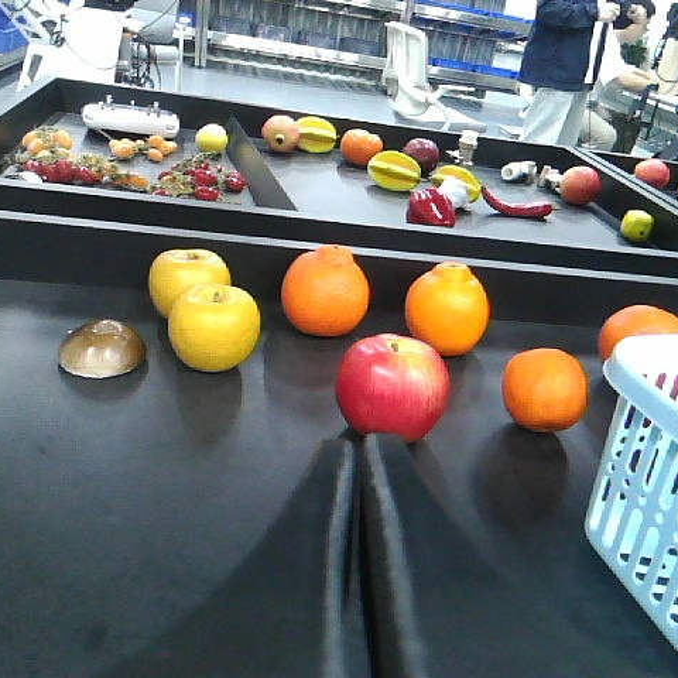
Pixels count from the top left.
**Question:** How wide do my fingers need to spread to hold the red apple located at (x=581, y=184)? A rough figure will do. Spell it out.
**Answer:** Eight centimetres.

**Question:** Range to the red apple located at (x=581, y=184)? A rough figure will do. Spell it out.
**Answer:** One hundred forty-four centimetres.

